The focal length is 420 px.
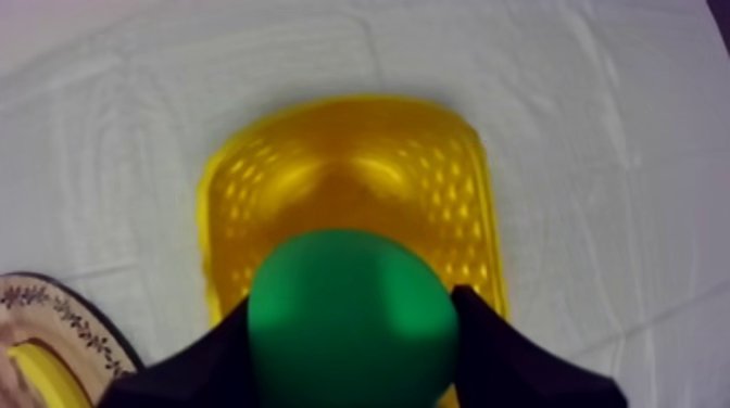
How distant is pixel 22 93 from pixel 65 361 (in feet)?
0.916

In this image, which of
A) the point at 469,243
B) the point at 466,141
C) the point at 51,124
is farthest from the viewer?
the point at 51,124

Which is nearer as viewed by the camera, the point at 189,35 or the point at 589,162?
the point at 189,35

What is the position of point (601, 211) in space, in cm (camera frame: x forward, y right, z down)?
(37.9, 22.3, 0.5)

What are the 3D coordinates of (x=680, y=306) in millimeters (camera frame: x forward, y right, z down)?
(388, 352, 117)

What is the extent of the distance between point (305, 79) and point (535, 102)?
215mm

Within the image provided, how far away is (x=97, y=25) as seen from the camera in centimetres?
33.0

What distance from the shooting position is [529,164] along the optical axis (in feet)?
1.220

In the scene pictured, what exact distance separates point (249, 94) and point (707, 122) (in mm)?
535

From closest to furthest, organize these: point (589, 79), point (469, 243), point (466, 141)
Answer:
point (466, 141), point (469, 243), point (589, 79)

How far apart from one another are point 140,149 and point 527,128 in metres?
0.355

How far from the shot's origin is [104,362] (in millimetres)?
304

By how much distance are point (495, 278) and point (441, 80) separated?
190 millimetres

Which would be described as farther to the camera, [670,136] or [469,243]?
[670,136]

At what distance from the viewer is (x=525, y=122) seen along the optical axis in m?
0.374

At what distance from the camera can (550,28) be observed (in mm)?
385

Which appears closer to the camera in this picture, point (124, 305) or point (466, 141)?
point (466, 141)

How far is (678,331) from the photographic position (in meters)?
0.386

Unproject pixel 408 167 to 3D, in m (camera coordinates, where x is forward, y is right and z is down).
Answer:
(0.342, 0.026, -0.031)

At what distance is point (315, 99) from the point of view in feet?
1.155

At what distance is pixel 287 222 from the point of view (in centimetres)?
34.2

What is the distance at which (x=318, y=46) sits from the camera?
1.167ft

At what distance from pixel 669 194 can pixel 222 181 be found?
0.448 m
